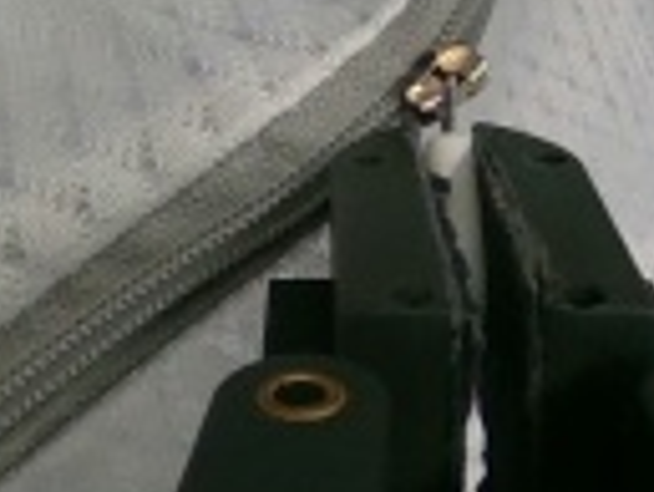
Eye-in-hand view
### What is the depth value of the point at (x=352, y=408)? Use a full sentence.
The point at (x=352, y=408) lies at roughly 2.7 inches from the camera.

### distance from the point at (x=458, y=159) to the point at (x=550, y=22)? Use a full sentence.
Measured in 3D, the distance from the point at (x=458, y=159) to the point at (x=550, y=22) is 3.8 inches.

### In terms of depth, which comes first from the camera: the point at (x=397, y=43) or the point at (x=575, y=388)? Use a full sentence.
Of the point at (x=397, y=43) and the point at (x=575, y=388), the camera is closer to the point at (x=575, y=388).

### What distance separates the point at (x=428, y=32) from the camera? Use a full sentence.
The estimated depth of the point at (x=428, y=32) from the camera is 4.8 inches.

### Compared with the point at (x=458, y=159), is the point at (x=550, y=22) farther from the camera? Answer yes or no.
Yes.

### Is the gap between the camera and the point at (x=418, y=423) smaller than 6 inches? Answer yes or no.
Yes.

